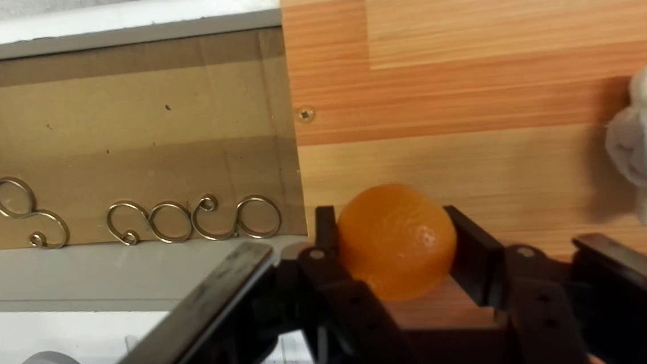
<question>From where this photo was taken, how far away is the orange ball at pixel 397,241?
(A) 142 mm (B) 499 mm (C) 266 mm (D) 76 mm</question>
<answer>(A)</answer>
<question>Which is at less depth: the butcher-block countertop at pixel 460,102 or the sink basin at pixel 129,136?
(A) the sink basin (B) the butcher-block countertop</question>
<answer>(B)</answer>
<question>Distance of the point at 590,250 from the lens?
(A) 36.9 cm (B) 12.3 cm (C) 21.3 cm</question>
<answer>(B)</answer>
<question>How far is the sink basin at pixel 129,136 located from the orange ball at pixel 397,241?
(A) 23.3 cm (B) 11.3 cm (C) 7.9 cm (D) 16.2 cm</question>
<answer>(A)</answer>
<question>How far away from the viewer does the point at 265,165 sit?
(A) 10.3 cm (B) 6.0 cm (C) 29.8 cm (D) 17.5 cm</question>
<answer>(C)</answer>
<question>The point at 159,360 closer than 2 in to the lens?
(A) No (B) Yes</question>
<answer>(A)</answer>
